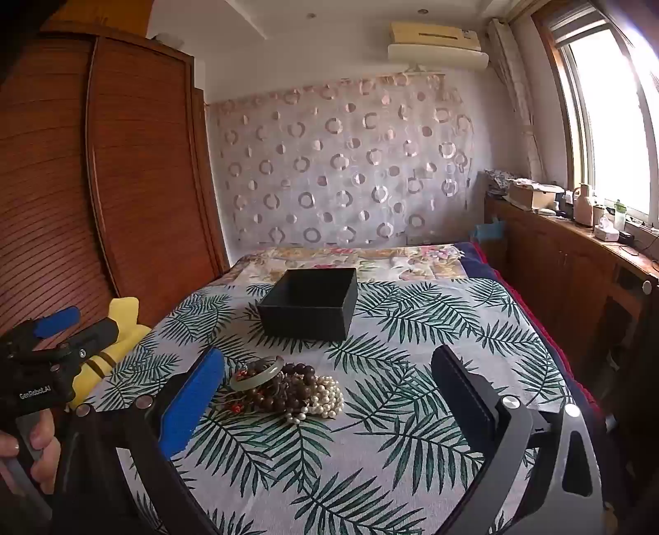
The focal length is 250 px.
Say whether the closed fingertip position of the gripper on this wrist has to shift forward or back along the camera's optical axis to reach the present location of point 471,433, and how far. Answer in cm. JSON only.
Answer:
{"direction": "back", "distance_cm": 6.6}

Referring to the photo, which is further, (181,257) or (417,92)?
(417,92)

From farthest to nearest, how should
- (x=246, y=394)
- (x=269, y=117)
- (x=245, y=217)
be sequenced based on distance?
(x=245, y=217) > (x=269, y=117) > (x=246, y=394)

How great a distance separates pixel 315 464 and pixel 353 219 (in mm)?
2122

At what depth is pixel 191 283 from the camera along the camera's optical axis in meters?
1.24

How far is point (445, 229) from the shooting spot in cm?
205.7

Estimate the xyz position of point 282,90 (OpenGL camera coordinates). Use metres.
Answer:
(-0.401, 1.657, -1.777)

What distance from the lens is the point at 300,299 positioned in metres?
0.46

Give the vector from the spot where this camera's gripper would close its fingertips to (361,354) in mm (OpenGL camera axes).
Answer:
(43, -64, -190)

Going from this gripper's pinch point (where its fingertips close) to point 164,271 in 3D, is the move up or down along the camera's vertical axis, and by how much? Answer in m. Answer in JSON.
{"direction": "up", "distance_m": 0.065}

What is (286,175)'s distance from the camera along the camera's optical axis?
2.10 meters

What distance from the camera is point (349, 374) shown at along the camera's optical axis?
0.958 ft

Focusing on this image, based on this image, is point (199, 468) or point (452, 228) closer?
point (199, 468)

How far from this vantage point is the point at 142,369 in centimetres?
31.7

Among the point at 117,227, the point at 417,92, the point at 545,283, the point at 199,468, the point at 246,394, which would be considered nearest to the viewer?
the point at 199,468

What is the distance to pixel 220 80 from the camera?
69.49 inches

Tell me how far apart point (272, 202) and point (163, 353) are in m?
2.05

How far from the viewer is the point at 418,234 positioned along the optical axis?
7.018 ft

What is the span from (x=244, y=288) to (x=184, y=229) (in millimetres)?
894

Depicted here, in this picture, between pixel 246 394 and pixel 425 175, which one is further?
pixel 425 175

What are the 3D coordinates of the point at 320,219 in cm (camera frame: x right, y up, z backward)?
(-7.0, 51.2, -223.1)

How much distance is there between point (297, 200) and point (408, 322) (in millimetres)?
2003

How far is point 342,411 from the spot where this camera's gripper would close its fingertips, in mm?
156

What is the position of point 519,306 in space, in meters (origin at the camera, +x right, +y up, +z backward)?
(0.329, -0.050, -0.343)

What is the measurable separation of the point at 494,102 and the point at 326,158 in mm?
1687

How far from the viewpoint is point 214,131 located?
6.509 ft

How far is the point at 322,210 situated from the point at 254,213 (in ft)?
2.15
